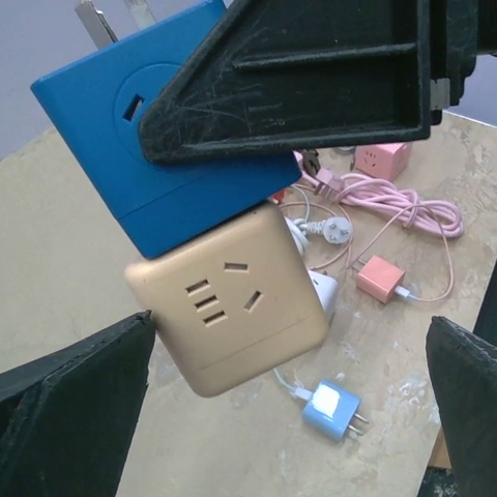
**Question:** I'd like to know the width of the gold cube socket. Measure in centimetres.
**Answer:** About 5.4 centimeters across.

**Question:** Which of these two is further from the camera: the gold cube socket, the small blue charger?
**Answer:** The farther one is the small blue charger.

